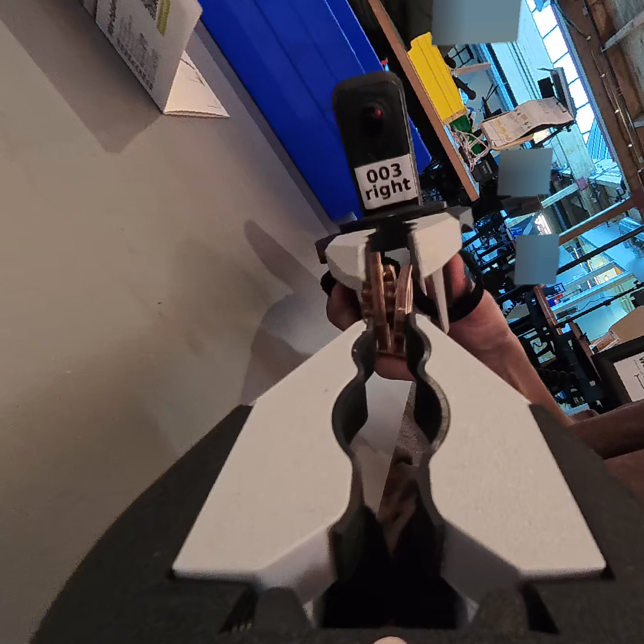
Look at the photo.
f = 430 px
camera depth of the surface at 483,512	65 millimetres
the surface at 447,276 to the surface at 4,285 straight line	191 millimetres
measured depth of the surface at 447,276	239 millimetres
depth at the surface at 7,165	196 millimetres
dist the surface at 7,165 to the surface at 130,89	120 millimetres
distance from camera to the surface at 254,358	251 millimetres
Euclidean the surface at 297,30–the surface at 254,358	306 millimetres
